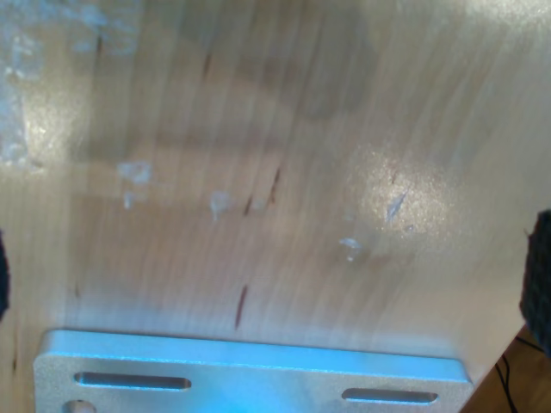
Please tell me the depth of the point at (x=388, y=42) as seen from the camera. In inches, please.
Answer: Around 4.6 inches.
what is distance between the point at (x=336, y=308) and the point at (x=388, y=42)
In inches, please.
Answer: Estimated: 3.3 inches.
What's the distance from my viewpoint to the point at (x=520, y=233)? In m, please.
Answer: About 0.153 meters from the camera.
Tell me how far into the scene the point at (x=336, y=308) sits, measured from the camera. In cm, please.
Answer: Depth: 16.3 centimeters.
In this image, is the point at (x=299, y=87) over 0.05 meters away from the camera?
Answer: Yes.
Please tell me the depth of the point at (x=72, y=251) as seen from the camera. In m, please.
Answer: It's roughly 0.140 meters from the lens.
